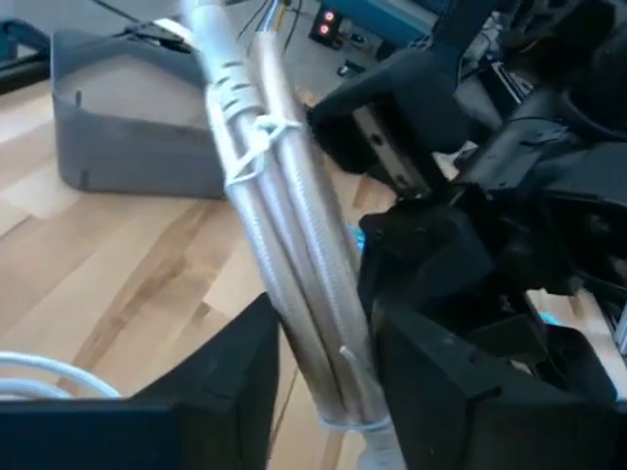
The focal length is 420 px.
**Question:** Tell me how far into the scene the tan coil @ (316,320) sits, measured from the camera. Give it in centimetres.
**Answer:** about 10.0 centimetres

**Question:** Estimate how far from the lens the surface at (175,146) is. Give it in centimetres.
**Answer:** about 35.4 centimetres

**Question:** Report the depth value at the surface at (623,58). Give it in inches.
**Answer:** about 7.0 inches

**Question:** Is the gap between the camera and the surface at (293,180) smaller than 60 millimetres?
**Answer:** no

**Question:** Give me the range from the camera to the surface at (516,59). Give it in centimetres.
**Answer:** about 23.4 centimetres

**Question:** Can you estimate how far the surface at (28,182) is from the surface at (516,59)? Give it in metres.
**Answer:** about 0.361 metres

